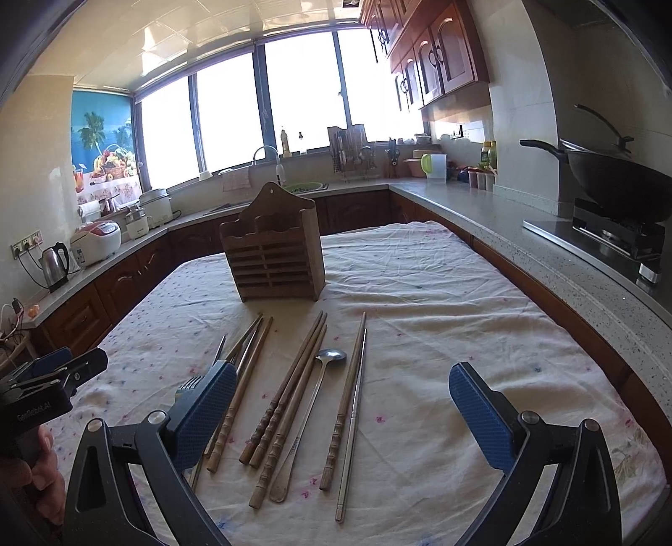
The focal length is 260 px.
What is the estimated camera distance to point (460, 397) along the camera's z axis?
9.2 centimetres

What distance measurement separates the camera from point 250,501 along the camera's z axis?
0.133 m

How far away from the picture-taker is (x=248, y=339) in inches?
12.84

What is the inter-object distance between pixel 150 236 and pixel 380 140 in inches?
72.52

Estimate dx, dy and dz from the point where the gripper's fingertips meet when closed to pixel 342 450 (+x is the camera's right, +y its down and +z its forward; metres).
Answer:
(-0.001, 0.092, 0.047)

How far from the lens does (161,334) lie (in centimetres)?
35.4

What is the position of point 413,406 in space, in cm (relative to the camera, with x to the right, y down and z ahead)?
(6.3, 10.4, 20.4)

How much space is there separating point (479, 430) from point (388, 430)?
0.431 feet

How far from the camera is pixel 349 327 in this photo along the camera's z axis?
1.070 feet

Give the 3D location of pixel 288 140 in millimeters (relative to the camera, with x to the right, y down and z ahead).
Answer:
(-403, -1132, 1718)

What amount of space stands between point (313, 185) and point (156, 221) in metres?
1.232

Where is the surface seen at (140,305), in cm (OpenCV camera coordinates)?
(-47.4, 4.1, 47.5)

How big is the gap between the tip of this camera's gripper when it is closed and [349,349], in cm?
16.3

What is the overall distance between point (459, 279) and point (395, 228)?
319 mm

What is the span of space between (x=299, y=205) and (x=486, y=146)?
1.163 metres

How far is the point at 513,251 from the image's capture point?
364mm

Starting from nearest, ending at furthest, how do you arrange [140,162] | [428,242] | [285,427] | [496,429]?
[496,429] → [285,427] → [428,242] → [140,162]

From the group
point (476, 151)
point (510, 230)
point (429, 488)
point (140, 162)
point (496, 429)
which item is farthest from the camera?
point (140, 162)

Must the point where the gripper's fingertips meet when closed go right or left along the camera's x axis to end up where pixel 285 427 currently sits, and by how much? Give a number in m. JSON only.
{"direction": "left", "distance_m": 0.050}

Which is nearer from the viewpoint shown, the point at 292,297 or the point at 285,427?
the point at 285,427

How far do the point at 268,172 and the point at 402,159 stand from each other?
989mm

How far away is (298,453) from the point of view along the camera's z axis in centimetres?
17.6

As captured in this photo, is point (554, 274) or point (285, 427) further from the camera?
point (554, 274)

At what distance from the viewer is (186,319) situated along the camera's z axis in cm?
39.1

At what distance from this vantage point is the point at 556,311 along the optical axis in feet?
0.879

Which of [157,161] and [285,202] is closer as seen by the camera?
[285,202]

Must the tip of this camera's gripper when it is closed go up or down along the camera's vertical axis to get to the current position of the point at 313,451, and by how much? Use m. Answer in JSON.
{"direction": "down", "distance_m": 0.095}
